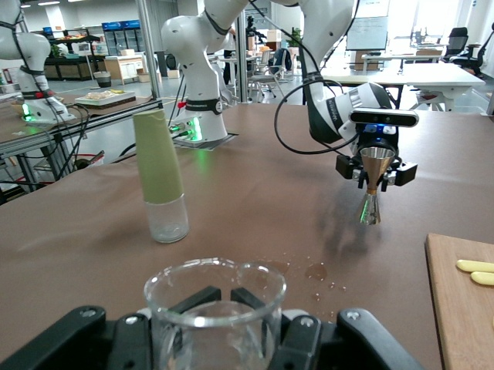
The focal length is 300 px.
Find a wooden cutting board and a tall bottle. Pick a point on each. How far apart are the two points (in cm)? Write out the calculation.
Wooden cutting board: pixel (464, 302), depth ≈ 37.9 cm
Tall bottle: pixel (157, 156), depth ≈ 48.2 cm
Difference across the image ≈ 46.9 cm
Depth difference = 48.2 - 37.9 = 10.3 cm
Straight-line distance = √(difference across the image² + depth difference²) = √(46.9² + 10.3²) = 48.0 cm
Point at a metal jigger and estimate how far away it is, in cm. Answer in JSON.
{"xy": [376, 158], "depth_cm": 45.1}
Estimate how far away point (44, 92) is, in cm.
142.5
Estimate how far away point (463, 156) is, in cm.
86.2
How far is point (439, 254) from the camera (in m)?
0.46
